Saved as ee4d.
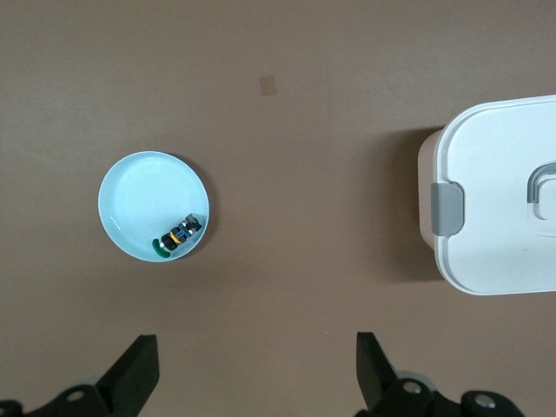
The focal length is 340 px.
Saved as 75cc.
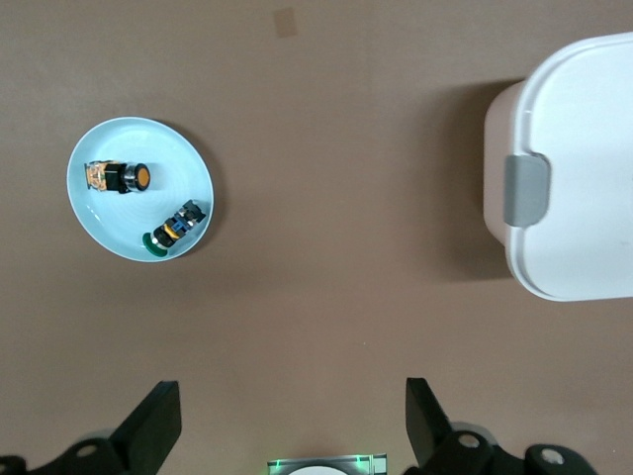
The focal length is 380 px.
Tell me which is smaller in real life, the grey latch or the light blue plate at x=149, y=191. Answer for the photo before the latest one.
the grey latch
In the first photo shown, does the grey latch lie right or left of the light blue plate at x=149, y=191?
right
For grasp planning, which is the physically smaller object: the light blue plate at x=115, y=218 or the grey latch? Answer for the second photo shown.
the grey latch
